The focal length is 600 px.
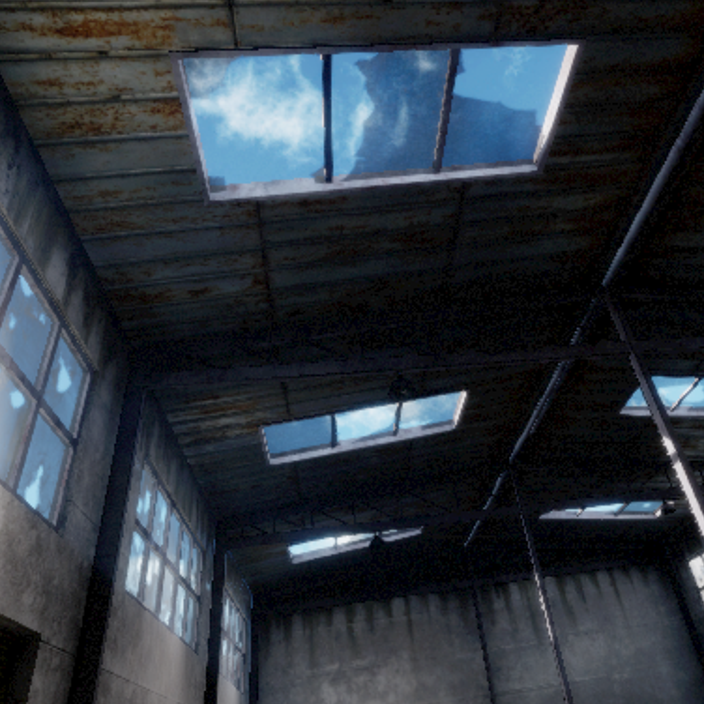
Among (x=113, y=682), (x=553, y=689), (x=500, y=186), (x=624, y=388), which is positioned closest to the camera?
(x=500, y=186)

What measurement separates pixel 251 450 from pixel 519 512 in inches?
302

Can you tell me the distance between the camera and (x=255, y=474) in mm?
14483

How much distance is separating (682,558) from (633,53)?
2182 cm

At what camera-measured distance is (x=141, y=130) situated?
254 inches

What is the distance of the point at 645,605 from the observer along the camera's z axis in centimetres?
2281

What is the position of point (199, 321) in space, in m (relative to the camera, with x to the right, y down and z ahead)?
(-2.24, -0.52, 9.38)

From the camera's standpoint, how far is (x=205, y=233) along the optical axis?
25.8ft

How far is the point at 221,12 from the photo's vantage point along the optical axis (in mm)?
5492

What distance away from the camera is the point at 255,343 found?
970 centimetres

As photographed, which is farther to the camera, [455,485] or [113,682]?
[455,485]

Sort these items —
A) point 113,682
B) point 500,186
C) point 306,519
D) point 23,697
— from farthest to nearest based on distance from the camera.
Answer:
point 306,519 → point 113,682 → point 500,186 → point 23,697

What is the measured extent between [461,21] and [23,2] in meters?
4.04

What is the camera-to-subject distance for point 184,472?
12.9m

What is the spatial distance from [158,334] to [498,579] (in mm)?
18444

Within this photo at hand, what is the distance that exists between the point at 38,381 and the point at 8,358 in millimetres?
747

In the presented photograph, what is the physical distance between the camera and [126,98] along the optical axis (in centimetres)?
612

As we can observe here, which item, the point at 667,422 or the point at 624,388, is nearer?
the point at 667,422

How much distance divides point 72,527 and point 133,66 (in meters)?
5.02

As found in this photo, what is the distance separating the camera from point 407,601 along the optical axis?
23072 millimetres

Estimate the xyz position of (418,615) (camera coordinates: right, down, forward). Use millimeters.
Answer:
(2571, 9383, 22832)

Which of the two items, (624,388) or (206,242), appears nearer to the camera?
(206,242)

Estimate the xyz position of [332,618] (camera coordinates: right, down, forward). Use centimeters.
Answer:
(-52, 934, 2285)
